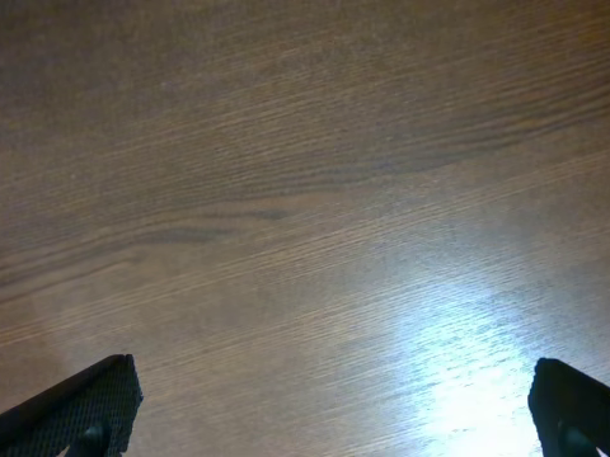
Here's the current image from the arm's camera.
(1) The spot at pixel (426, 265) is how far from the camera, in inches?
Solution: In camera coordinates, the spot at pixel (426, 265) has a depth of 11.0 inches.
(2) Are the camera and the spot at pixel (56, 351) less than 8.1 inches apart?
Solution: No
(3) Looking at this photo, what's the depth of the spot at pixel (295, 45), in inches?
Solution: The picture puts the spot at pixel (295, 45) at a depth of 10.0 inches.
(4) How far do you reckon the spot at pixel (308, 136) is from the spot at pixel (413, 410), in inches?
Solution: The 3D distance between the spot at pixel (308, 136) and the spot at pixel (413, 410) comes to 8.3 inches.
